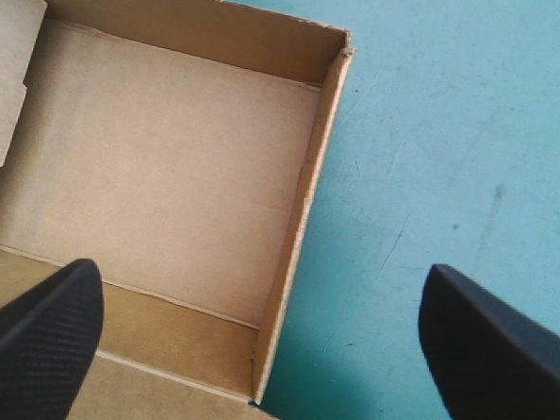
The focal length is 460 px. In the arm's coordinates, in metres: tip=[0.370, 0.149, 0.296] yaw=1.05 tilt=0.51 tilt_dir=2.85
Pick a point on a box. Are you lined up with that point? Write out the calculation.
Box: at (165, 159)
Where the gripper would land: (293, 257)
Offset right in the picture ≈ -0.094 m
Offset up in the picture ≈ 0.068 m
Picture right, in the arm's axes = (cos(yaw), sin(yaw)) = (cos(1.05), sin(1.05)) = (0.498, 0.867)
Picture up, in the arm's axes = (-sin(yaw), cos(yaw)) = (-0.867, 0.498)
Move = offset right × picture right + offset up × picture up = -0.094 × (0.498, 0.867) + 0.068 × (-0.867, 0.498) = (-0.106, -0.048) m
Goal = tip + move = (0.370, 0.149) + (-0.106, -0.048) = (0.264, 0.101) m
Length of the move = √((-0.106)² + (-0.048)²) = 0.116 m
Lined up (within 0.02 m)? 0.116 ≥ 0.02, so no
